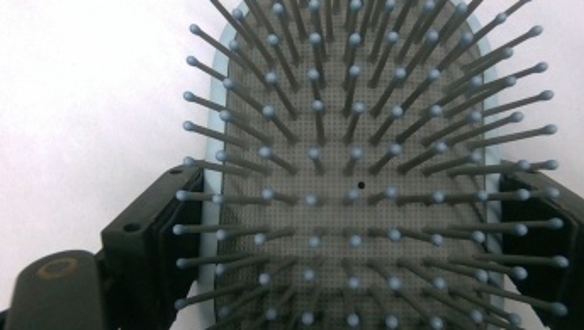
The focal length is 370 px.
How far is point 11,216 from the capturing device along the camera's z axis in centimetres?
11.0

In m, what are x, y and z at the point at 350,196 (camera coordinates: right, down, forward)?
(0.012, 0.007, 0.076)

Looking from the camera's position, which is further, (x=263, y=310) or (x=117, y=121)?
(x=117, y=121)

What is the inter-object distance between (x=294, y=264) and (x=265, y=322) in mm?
13

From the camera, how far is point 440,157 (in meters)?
0.076

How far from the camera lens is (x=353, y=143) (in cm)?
7.8

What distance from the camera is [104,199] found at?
109 millimetres

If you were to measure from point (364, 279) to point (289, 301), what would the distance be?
0.051 ft

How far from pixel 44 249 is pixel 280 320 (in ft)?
0.251

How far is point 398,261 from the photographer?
7.2 cm

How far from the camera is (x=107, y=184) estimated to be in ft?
0.359

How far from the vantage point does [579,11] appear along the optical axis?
0.106 metres

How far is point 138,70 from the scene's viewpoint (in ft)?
0.372

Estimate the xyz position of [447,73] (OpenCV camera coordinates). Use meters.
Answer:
(0.034, -0.020, 0.078)

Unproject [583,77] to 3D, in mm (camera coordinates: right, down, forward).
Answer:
(86, -26, 104)

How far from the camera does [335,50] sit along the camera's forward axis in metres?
0.083

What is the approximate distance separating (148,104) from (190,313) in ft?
0.198

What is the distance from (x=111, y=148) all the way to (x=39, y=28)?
44mm

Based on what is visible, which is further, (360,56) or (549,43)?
(549,43)

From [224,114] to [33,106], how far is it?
3.09 inches

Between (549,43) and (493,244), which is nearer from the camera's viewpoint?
(493,244)
